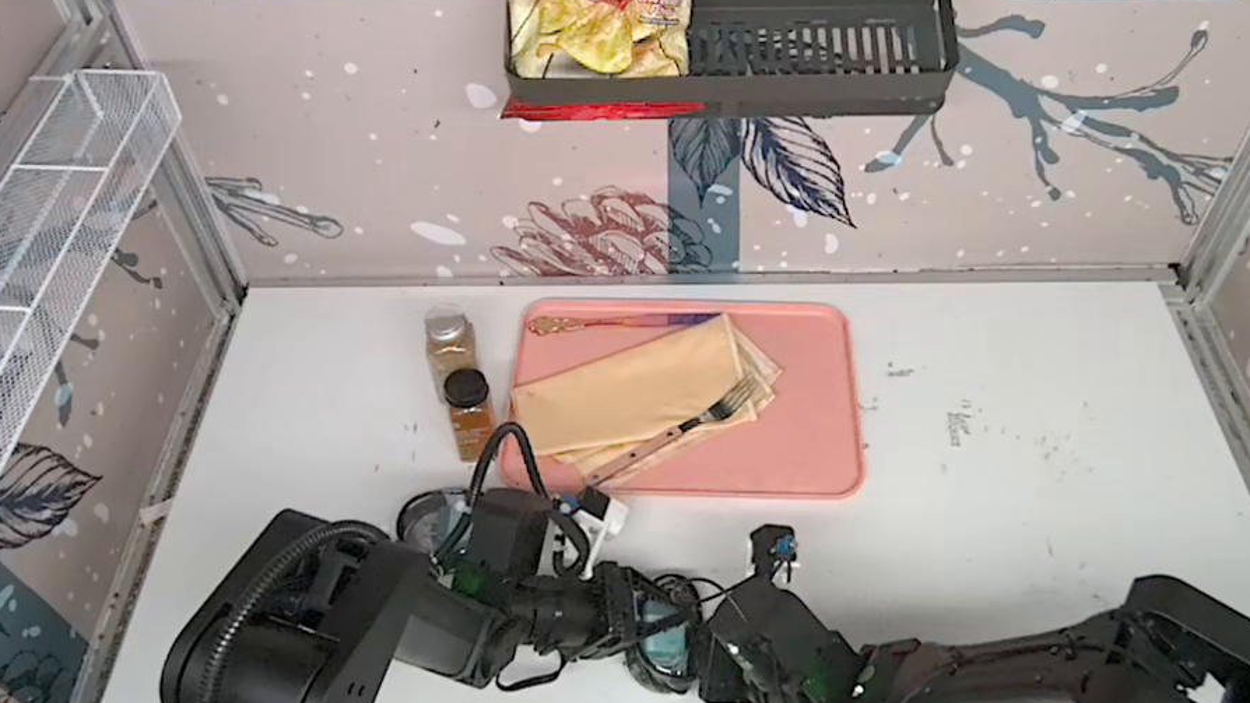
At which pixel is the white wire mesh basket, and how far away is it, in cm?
(77, 151), 91.0 cm
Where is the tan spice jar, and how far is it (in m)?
(449, 338), 1.048 m
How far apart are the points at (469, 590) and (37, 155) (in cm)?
52.0
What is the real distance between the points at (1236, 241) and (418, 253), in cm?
97.6
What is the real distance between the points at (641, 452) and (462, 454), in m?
0.185
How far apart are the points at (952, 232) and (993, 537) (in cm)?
39.5
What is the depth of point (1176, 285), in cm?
125.3
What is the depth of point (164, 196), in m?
1.141
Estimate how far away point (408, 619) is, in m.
0.567
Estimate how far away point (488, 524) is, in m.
0.803
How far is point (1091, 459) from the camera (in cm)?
107.2
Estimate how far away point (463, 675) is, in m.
0.720
